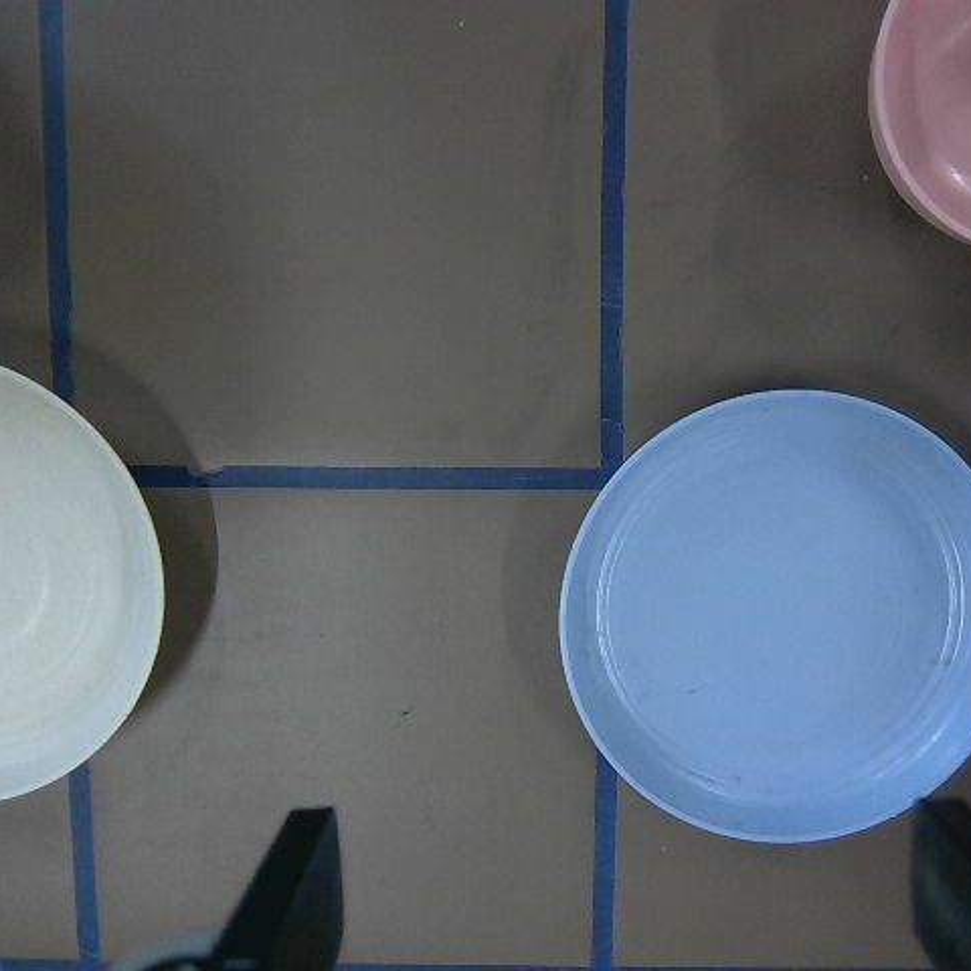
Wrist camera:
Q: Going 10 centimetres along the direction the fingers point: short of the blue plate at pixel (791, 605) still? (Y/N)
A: Y
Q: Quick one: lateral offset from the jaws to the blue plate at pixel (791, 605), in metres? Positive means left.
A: -0.097
